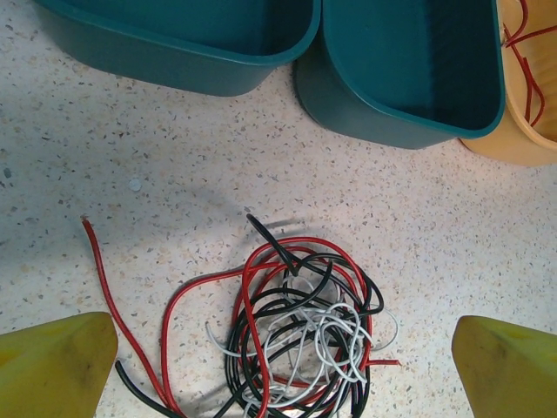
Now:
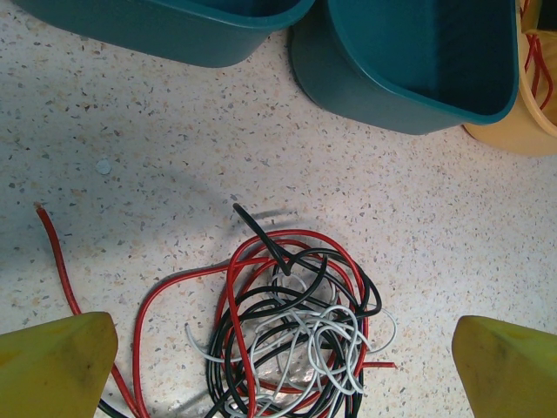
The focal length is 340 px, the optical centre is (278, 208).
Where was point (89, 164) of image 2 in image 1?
[123, 182]
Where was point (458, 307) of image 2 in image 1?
[461, 311]
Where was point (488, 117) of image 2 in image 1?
[478, 132]
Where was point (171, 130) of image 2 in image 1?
[192, 151]
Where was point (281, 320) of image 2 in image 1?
[291, 318]
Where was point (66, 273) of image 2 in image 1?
[105, 276]
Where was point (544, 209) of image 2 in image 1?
[545, 216]
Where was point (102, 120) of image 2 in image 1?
[133, 145]
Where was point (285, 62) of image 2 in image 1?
[291, 88]
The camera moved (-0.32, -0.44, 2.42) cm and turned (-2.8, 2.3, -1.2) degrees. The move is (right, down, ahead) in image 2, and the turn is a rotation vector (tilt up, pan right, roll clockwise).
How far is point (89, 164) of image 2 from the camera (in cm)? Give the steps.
In image 1: (123, 182)
Lens distortion: small
Corrected for the turn = (123, 182) rotated by (2.8, -2.3, 1.2) degrees = (106, 161)
Shift in x = 106 - 89 = 17 px
Pixels from centre = 106 - 278 = -172 px
Depth = (focal length · move right - pixels from centre · move ahead) / shift = (340 · (-0.32) - (-172) · 2.42) / 17 = (-108.8 - (-416.24)) / 17 = 307.44 / 17 = 18.1 cm
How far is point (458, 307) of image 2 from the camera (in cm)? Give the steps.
In image 1: (461, 311)
Lens distortion: small
Corrected for the turn = (461, 311) rotated by (2.8, -2.3, 1.2) degrees = (440, 295)
Shift in x = 440 - 458 = -18 px
Pixels from centre = 440 - 278 = 162 px
Depth = (focal length · move right - pixels from centre · move ahead) / shift = (340 · (-0.32) - 162 · 2.42) / (-18) = (-108.8 - 392.04) / (-18) = -500.84 / (-18) = 27.8 cm
